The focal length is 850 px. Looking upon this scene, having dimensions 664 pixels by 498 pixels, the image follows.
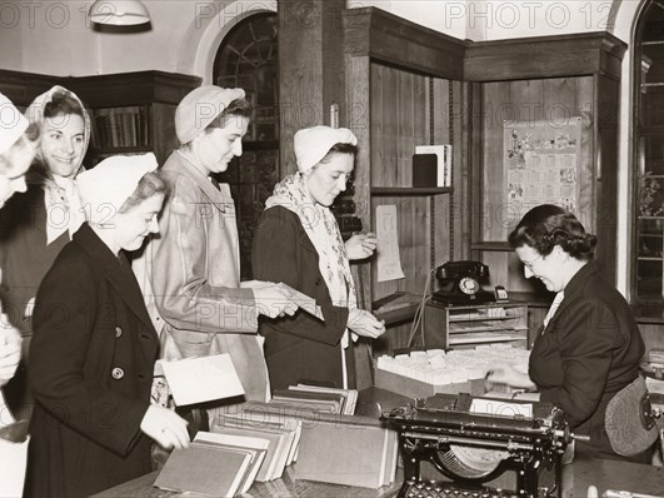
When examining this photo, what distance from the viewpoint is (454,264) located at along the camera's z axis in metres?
4.52

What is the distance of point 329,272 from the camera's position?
3.46 m

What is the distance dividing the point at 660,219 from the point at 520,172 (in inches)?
36.4

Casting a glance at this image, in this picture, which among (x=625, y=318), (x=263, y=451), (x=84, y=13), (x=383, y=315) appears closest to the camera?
(x=263, y=451)

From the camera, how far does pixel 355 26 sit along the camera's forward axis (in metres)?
3.85

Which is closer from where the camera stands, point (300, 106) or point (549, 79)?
point (300, 106)

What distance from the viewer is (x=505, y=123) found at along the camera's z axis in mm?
5304

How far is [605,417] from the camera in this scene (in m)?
2.84

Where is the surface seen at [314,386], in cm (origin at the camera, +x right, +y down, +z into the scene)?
(-6, 43, 270)

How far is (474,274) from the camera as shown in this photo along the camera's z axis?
14.9 feet

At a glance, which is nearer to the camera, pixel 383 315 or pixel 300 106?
pixel 300 106

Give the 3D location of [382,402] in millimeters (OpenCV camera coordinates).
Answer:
(202, 620, 3455)

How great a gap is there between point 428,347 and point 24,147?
2.54m

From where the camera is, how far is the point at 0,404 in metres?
2.63

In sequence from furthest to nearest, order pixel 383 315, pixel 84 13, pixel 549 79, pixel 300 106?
pixel 84 13 → pixel 549 79 → pixel 383 315 → pixel 300 106

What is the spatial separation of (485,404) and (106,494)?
0.99m

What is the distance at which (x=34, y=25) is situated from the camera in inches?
268

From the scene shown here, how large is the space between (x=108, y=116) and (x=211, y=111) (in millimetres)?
4228

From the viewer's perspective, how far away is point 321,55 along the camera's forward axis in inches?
144

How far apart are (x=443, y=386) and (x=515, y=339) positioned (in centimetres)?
129

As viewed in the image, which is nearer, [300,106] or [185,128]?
[185,128]

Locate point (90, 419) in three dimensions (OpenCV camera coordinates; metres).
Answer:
(-0.62, 0.44, 2.17)

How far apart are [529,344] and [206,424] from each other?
2893mm
